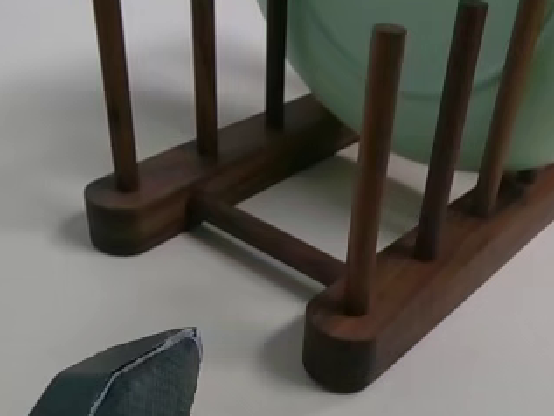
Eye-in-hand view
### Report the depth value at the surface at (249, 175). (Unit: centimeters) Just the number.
27.1

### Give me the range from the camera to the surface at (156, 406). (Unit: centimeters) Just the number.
8.6

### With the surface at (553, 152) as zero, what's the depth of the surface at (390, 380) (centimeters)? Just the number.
-4.9

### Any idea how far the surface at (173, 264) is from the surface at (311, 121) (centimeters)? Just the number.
9.7

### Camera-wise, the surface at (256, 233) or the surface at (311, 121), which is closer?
surface at (256, 233)

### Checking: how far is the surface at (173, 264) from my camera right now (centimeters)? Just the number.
23.4

